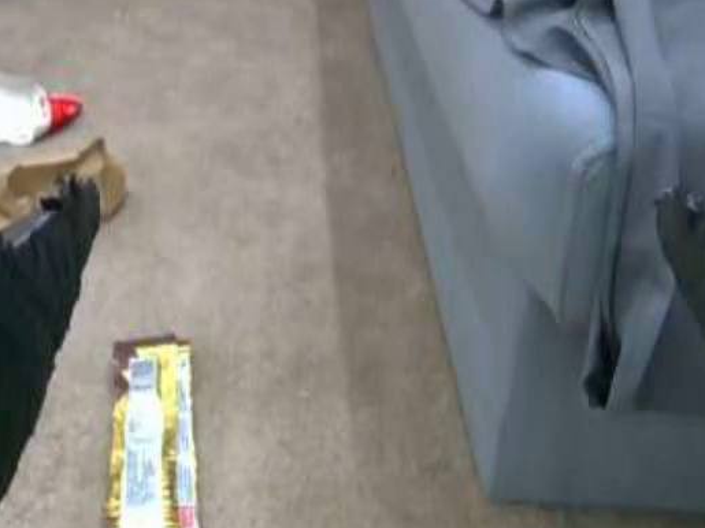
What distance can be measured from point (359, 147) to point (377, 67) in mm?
293

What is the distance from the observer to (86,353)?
2.224 ft

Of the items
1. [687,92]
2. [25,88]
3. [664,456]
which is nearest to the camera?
[687,92]

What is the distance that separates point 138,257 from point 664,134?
59.8cm

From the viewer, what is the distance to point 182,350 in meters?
0.674

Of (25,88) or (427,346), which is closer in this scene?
(427,346)

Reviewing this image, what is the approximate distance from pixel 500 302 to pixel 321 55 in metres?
0.867

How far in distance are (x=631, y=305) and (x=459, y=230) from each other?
271 mm

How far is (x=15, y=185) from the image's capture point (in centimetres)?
75.4

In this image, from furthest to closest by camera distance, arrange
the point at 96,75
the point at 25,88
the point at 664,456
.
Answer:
1. the point at 96,75
2. the point at 25,88
3. the point at 664,456

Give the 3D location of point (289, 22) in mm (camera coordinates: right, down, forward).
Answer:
(-140, -402, 1453)

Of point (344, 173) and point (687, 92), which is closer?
point (687, 92)

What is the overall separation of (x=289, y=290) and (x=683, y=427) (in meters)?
0.418

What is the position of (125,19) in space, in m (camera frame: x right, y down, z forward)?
(-0.478, -0.386, 1.365)

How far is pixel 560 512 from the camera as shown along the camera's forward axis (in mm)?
608

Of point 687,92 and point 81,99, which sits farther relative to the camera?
point 81,99

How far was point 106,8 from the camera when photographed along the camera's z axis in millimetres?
1408

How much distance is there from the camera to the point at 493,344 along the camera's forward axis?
1.894 ft

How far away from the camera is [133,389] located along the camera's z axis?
25.05 inches

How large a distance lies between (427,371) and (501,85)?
289 millimetres

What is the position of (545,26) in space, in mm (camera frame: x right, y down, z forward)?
(138, -129, 478)

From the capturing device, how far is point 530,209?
1.507 ft

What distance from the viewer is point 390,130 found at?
112.2 centimetres
